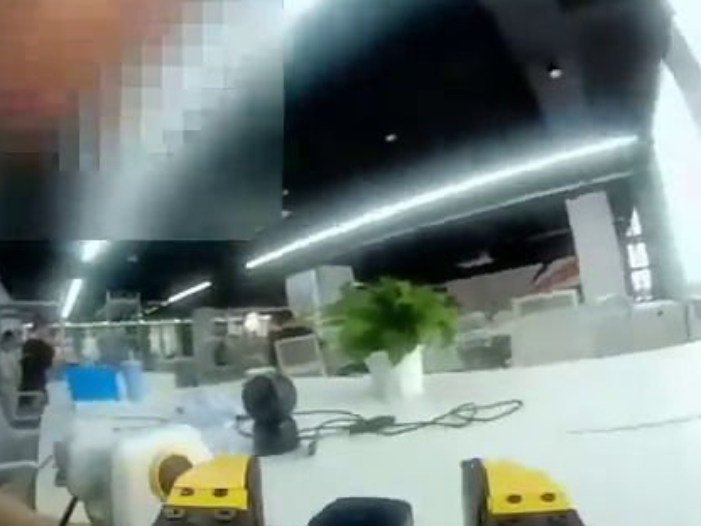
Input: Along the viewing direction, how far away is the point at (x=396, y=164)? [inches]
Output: ~145.5 inches
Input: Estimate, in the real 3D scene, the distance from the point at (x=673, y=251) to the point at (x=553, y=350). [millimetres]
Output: ~3303 millimetres
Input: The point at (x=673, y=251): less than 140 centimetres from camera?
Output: Nope
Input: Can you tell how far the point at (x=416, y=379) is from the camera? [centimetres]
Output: ~90.7 centimetres
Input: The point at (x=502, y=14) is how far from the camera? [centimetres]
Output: ~180.5 centimetres
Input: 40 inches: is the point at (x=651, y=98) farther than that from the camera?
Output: Yep
